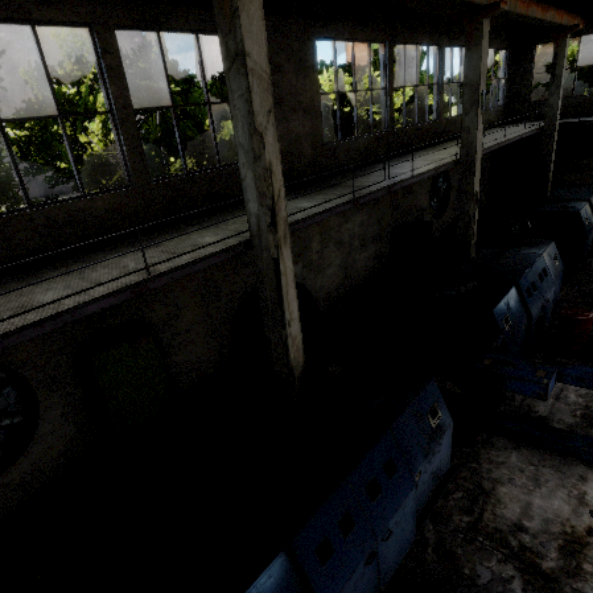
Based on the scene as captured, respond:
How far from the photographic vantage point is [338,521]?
4716 millimetres

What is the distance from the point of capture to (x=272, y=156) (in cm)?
643

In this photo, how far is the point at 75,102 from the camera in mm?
16130

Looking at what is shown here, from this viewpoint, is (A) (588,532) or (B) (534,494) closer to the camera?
(A) (588,532)

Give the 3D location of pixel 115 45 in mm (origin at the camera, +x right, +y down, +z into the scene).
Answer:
(-3131, -4312, 7273)

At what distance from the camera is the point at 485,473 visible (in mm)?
7111

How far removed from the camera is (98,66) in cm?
718

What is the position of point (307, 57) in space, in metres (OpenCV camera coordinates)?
(0.24, -6.07, 10.99)

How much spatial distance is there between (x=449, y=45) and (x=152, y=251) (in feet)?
52.6

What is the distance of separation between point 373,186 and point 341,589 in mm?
8260

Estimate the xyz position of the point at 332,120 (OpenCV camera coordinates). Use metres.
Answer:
(2.01, -10.24, 25.20)

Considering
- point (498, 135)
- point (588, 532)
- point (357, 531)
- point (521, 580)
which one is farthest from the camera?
point (498, 135)

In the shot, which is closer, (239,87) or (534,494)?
(239,87)

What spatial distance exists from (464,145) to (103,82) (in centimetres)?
1010

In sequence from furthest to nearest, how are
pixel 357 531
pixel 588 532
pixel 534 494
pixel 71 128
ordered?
pixel 71 128 → pixel 534 494 → pixel 588 532 → pixel 357 531

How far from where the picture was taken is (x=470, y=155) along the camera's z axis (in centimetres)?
1296

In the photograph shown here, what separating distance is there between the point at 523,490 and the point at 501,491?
0.34 metres

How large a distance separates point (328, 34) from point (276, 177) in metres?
7.16

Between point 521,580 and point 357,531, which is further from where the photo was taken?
point 521,580

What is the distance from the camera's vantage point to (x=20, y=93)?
62.4 meters

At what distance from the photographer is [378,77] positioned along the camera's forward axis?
24.6m

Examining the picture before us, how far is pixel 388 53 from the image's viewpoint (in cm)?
1388

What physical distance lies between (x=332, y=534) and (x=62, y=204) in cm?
647
